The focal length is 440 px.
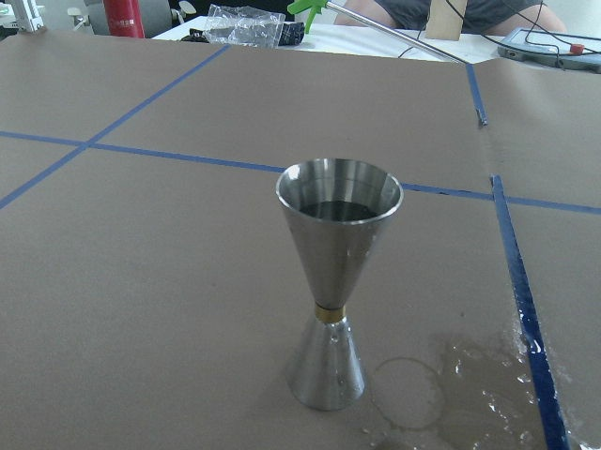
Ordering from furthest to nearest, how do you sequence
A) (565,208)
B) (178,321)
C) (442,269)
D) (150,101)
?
(150,101) → (565,208) → (442,269) → (178,321)

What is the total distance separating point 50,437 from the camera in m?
0.206

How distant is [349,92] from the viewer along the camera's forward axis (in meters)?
0.580

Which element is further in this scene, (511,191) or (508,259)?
(511,191)

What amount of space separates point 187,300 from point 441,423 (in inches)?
6.41

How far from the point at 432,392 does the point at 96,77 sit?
613mm

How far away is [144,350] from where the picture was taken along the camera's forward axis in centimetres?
24.7

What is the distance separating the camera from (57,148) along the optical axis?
446 millimetres

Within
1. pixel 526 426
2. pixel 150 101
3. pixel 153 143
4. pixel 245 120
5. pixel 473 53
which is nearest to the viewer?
pixel 526 426

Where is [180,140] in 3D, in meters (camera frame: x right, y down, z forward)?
(-0.128, -0.093, 0.463)

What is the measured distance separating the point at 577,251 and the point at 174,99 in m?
0.469

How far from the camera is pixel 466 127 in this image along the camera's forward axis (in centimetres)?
49.4

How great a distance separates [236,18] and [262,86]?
0.521m

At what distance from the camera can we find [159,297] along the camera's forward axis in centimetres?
27.9

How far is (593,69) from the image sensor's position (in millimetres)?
984

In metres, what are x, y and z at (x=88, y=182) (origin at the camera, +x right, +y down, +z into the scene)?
(-0.191, -0.041, 0.394)

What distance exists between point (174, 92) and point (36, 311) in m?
0.384

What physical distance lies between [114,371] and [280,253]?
0.131 meters

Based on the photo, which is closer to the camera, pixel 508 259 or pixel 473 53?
pixel 508 259

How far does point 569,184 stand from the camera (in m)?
0.396

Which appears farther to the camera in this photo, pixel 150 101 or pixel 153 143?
pixel 150 101

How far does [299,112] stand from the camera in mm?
526

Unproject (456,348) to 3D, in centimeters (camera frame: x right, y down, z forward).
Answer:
(8.9, 6.9, 24.8)
